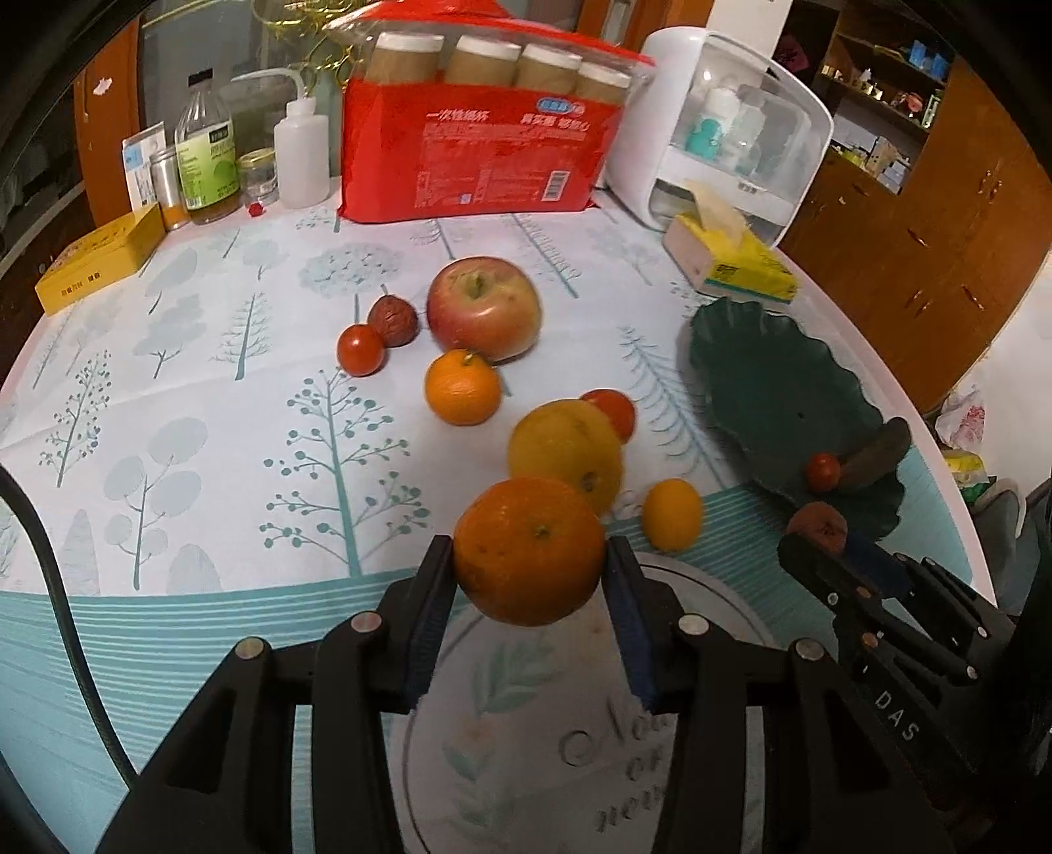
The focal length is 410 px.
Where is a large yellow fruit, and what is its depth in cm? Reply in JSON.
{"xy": [564, 440], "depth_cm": 16.3}
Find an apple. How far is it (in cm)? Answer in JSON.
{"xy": [484, 307], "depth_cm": 20.2}
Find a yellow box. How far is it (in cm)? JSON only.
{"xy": [710, 259], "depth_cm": 33.3}
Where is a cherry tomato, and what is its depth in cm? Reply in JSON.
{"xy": [359, 348], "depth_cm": 20.7}
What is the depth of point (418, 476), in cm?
19.5
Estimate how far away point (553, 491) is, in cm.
11.3
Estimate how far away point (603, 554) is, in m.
0.111
